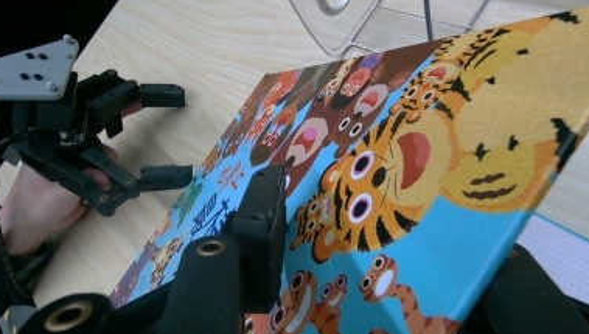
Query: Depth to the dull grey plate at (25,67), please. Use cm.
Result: about 22.5 centimeters
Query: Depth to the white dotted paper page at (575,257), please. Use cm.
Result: about 16.7 centimeters
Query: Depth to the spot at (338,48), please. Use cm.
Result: about 27.7 centimeters
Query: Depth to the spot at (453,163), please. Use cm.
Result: about 6.8 centimeters
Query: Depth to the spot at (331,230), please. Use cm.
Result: about 8.9 centimeters
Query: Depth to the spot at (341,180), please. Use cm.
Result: about 10.0 centimeters
